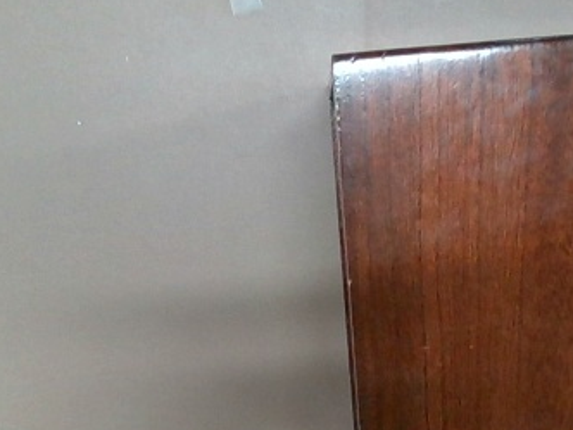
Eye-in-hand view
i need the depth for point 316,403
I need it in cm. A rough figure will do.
roughly 56 centimeters

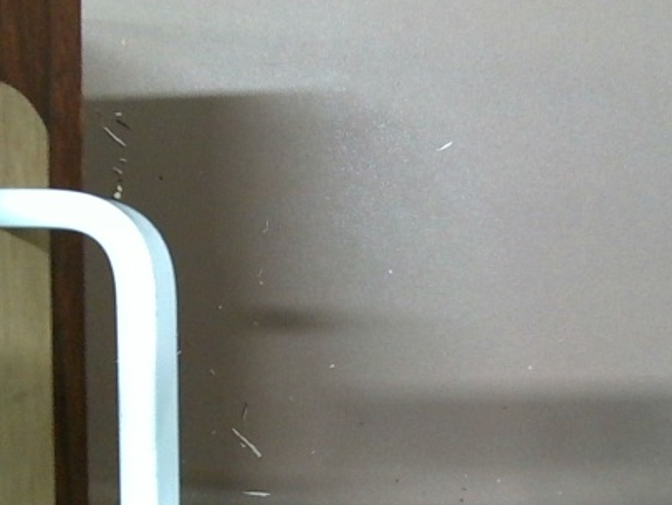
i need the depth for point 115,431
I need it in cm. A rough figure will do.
roughly 28 centimeters

